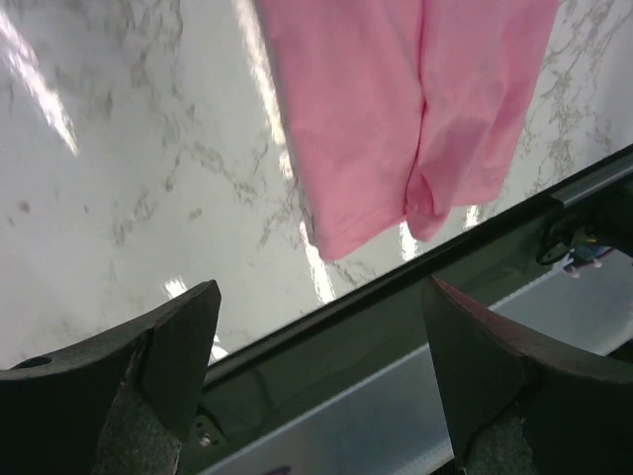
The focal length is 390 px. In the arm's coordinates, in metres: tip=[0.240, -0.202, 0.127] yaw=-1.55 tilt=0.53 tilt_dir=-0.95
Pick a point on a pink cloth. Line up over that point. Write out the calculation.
Pink cloth: pixel (406, 94)
Going straight down, the gripper lands at: (233, 172)
Gap right in the image ≈ 0.115 m
Gap up in the image ≈ 0.038 m
Image right, in the arm's axes = (cos(yaw), sin(yaw)) = (cos(-1.55), sin(-1.55)) = (0.021, -1.000)
Image up, in the arm's axes = (-sin(yaw), cos(yaw)) = (1.000, 0.021)
Move = gap right × image right + gap up × image up = 0.115 × (0.021, -1.000) + 0.038 × (1.000, 0.021) = (0.040, -0.114) m
New position = tip + move = (0.240, -0.202) + (0.040, -0.114) = (0.280, -0.316) m
Length of the move = √(0.040² + (-0.114)²) = 0.121 m
Lined up to begin with (within 0.02 m)? 0.121 ≥ 0.02, so no
